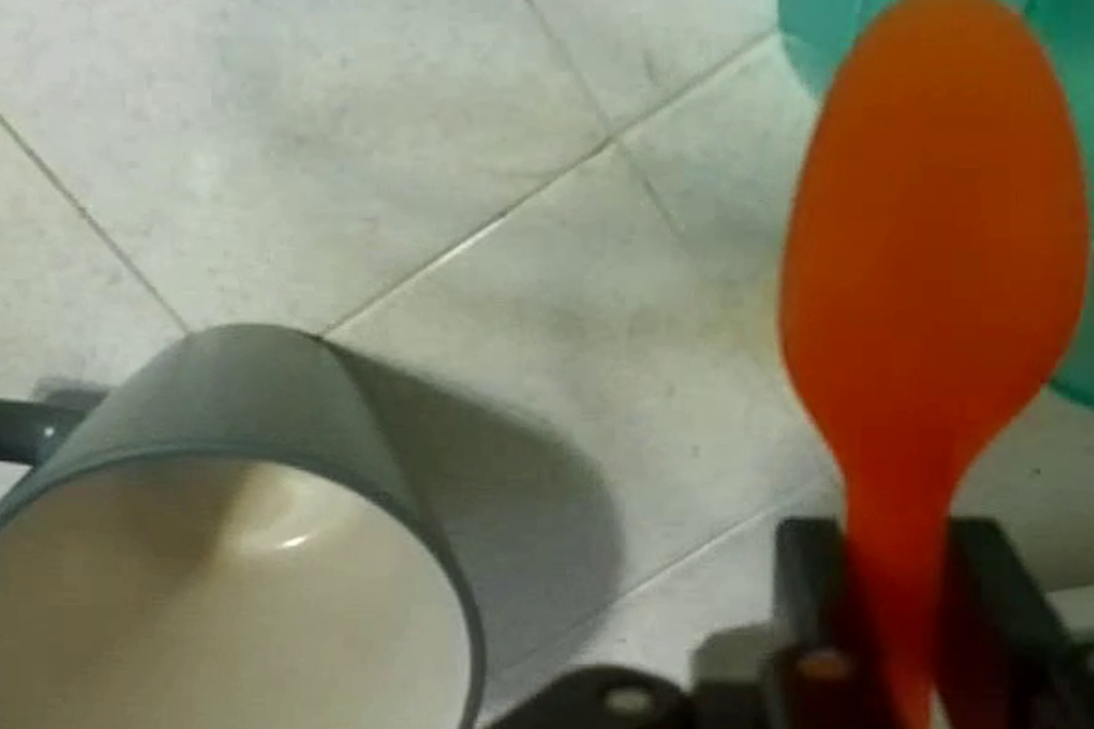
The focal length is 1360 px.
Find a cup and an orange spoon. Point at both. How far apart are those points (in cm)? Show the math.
Cup: at (202, 617), depth ≈ 32.5 cm
Orange spoon: at (933, 261), depth ≈ 15.0 cm
Offset across the image ≈ 14.8 cm
Depth offset = 32.5 - 15.0 = 17.5 cm
Straight-line distance = √(offset across the image² + depth offset²) = √(14.8² + 17.5²) = 22.9 cm
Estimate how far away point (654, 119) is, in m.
0.32
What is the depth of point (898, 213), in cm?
15.0
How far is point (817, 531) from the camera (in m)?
0.16
